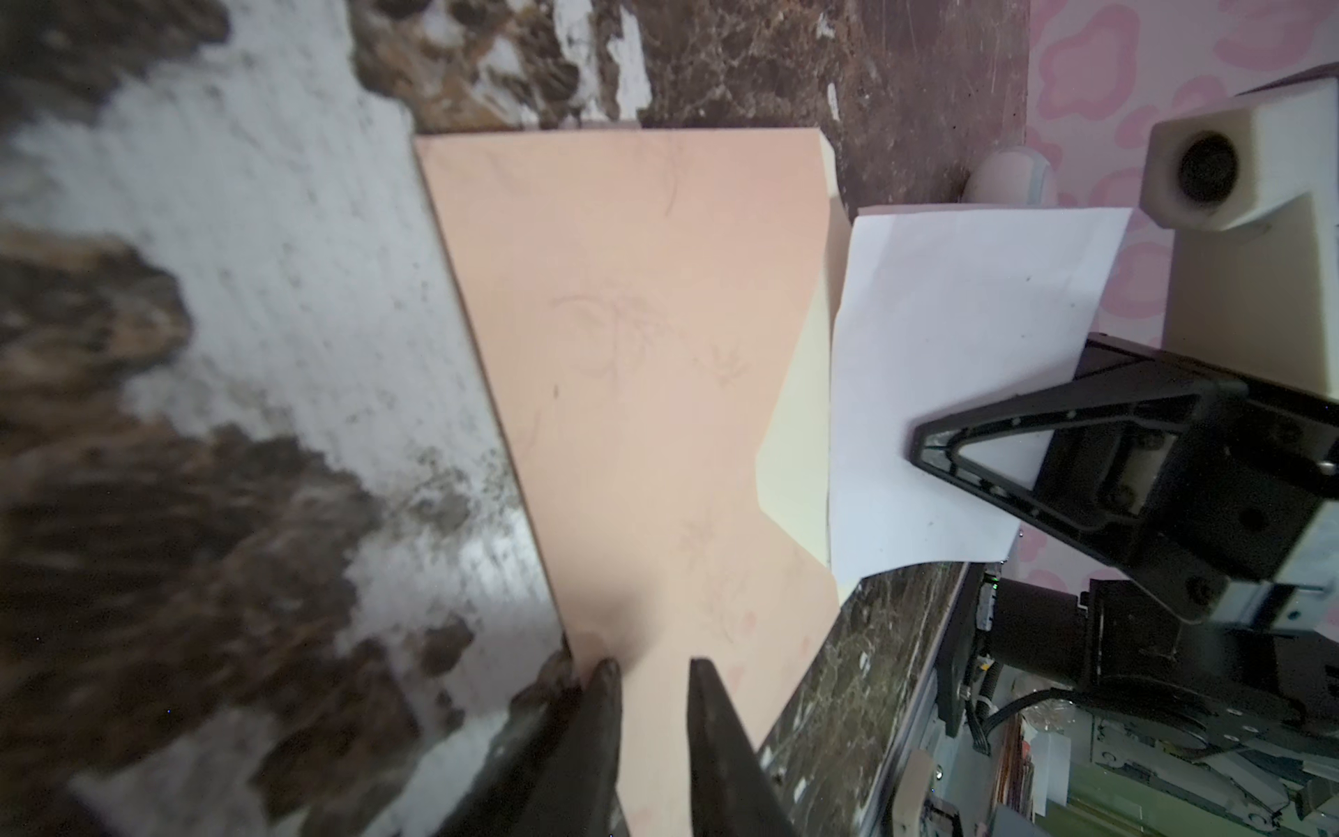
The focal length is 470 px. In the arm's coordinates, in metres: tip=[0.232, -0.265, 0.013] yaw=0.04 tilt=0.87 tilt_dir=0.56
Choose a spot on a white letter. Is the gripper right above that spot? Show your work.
White letter: at (964, 326)
Spot straight below the gripper: (619, 670)
Offset right in the picture ≈ 0.124 m
Offset up in the picture ≈ 0.074 m
Picture right, in the arm's axes = (cos(yaw), sin(yaw)) = (cos(0.04), sin(0.04)) = (0.999, 0.040)
Picture up, in the arm's axes = (-sin(yaw), cos(yaw)) = (-0.040, 0.999)
Move = offset right × picture right + offset up × picture up = 0.124 × (0.999, 0.040) + 0.074 × (-0.040, 0.999) = (0.121, 0.079) m
New position = tip + move = (0.232, -0.265) + (0.121, 0.079) = (0.353, -0.186) m
Distance to move = √(0.121² + 0.079²) = 0.145 m
Lined up (within 0.02 m)? 0.145 ≥ 0.02, so no
